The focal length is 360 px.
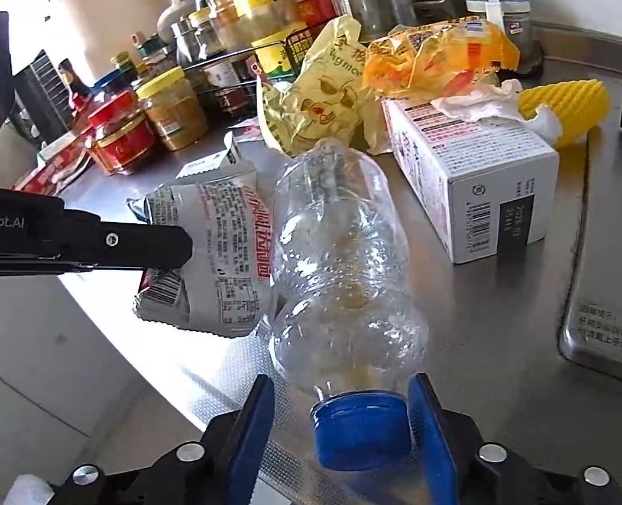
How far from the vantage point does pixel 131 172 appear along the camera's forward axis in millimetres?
484

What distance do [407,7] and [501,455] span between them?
405mm

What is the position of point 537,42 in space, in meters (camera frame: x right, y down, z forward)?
(0.301, -0.304, 0.370)

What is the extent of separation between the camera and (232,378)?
0.171m

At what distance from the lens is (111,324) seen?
9.46 inches

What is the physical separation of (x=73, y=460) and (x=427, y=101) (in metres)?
1.509

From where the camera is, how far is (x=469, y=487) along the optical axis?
0.200 ft

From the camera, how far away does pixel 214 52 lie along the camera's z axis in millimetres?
419

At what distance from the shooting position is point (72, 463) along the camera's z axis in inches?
38.41

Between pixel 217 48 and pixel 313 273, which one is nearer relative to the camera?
pixel 313 273

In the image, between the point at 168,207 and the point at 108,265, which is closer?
the point at 108,265

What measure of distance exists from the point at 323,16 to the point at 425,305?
0.380m

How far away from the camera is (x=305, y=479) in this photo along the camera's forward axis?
0.124 m

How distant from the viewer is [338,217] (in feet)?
0.451

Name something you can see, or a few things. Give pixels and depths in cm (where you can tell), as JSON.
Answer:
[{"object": "blue cap", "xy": [361, 427], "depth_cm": 9.4}, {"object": "clear plastic bottle", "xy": [339, 267]}, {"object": "wrapper", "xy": [214, 262], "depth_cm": 16.6}]

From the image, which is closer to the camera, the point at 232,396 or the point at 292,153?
the point at 232,396

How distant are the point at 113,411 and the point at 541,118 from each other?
1455 mm

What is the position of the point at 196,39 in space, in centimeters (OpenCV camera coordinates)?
(-16.4, -30.3, 43.2)
